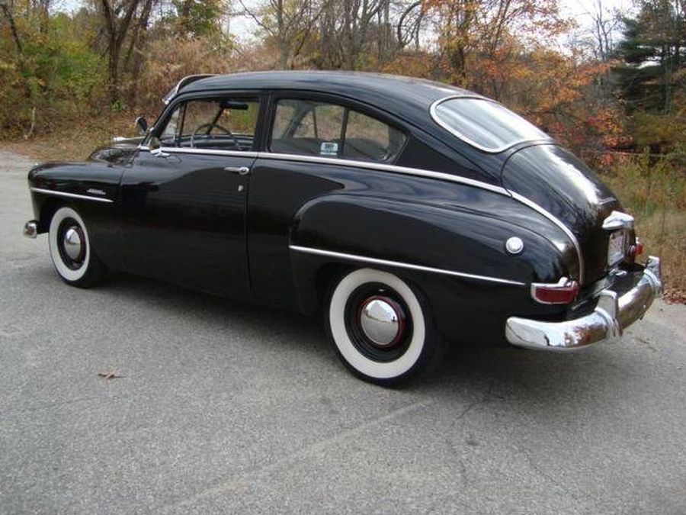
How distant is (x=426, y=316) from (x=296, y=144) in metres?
1.37

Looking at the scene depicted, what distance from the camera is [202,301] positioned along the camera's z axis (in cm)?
507

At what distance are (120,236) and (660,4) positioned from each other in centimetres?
2810

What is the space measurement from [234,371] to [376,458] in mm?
1182

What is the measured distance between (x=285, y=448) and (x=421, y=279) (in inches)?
41.8

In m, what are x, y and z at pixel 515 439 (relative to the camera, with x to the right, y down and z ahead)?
(0.83, 0.87, 3.18)

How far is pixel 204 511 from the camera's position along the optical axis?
8.30 ft

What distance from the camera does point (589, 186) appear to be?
3.75 meters

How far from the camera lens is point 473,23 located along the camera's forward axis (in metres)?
14.8

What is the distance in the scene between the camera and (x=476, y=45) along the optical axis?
1502cm

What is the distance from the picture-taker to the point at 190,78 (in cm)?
483

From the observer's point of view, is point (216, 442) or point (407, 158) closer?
point (216, 442)

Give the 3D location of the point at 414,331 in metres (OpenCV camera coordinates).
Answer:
(0.38, 0.40, 3.55)

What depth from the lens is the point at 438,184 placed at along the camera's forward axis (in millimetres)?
3516

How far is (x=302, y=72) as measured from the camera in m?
4.27

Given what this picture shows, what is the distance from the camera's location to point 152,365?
3.85 metres

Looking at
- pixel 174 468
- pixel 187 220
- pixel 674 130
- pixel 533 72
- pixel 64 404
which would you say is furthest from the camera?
pixel 674 130

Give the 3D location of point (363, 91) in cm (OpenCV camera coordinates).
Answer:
(12, -96, 385)

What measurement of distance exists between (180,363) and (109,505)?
4.58 ft

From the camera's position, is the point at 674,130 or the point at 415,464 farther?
the point at 674,130

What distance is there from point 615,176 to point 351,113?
29.6 feet

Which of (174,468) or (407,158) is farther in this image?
(407,158)

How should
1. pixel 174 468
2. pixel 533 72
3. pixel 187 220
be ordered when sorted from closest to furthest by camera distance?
pixel 174 468 < pixel 187 220 < pixel 533 72
